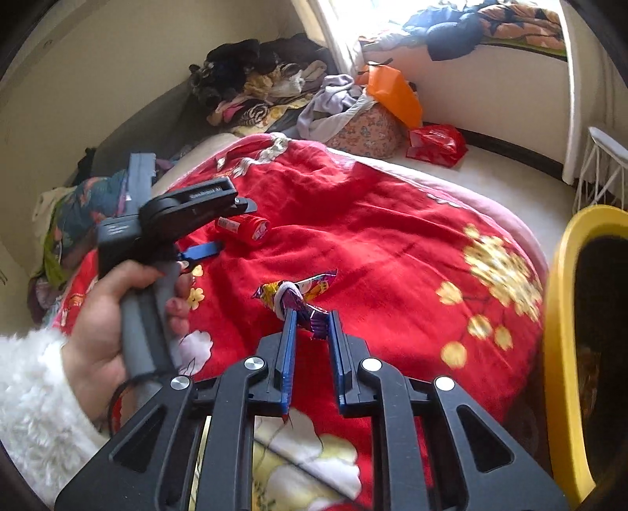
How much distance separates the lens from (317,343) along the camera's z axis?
0.151 meters

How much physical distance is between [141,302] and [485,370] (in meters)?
0.237

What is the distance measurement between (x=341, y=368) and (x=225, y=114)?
1.790m

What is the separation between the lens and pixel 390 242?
0.202 metres

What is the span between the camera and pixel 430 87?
1056mm

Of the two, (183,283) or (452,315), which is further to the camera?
(183,283)

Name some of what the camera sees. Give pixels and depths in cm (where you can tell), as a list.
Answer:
- yellow bin (561, 314)
- red blanket (393, 252): 19.2 cm
- purple wrapper (298, 292): 13.7 cm

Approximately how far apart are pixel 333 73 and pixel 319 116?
528mm

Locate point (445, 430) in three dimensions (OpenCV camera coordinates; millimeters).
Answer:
(36, 47, 46)

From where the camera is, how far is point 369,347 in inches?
5.38

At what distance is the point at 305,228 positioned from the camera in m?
0.238

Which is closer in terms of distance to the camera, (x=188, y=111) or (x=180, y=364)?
(x=180, y=364)

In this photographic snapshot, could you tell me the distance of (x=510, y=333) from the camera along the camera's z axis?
0.382 ft

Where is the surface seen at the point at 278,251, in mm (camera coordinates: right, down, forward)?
(-34, -7, 243)

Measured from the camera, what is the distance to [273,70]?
1.239 m

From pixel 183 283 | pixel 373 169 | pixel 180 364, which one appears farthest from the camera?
pixel 373 169

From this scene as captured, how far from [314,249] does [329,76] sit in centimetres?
145.2

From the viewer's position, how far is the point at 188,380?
66mm
